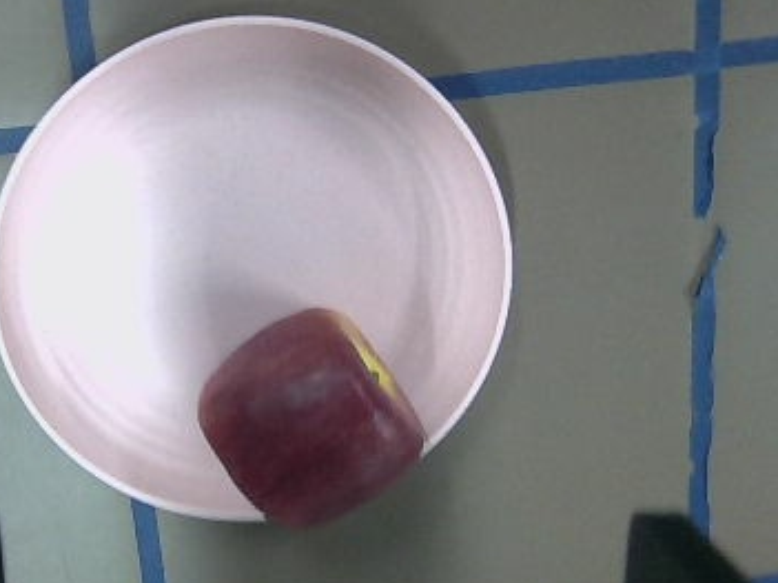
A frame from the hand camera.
1. How far off is the plate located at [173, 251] from whoever took this picture?
40.9 cm
2. Is my end effector aligned on the plate inside 3 cm? True or false?
false
3. Can you tell me the distance from the gripper's fingers to the apple?
19.3 cm
